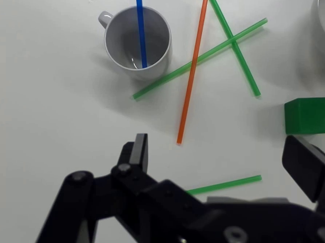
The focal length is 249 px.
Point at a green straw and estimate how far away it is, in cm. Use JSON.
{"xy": [216, 50], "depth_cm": 41.5}
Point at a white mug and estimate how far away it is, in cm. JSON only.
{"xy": [154, 73], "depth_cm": 36.6}
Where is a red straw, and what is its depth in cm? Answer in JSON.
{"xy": [190, 81], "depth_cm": 41.7}
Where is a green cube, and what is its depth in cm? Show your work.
Location: (311, 115)
Endpoints: (309, 97), (310, 134)
Apparent size = √((310 − 309)² + (134 − 97)²) = 37 px
Real size ≈ 5.1 cm
Distance = focal length × real size / apparent size = 249 × 5.1 / 37 = 34.3 cm
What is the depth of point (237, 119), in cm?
40.4
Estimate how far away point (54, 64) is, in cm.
45.1
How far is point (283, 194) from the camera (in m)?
0.385
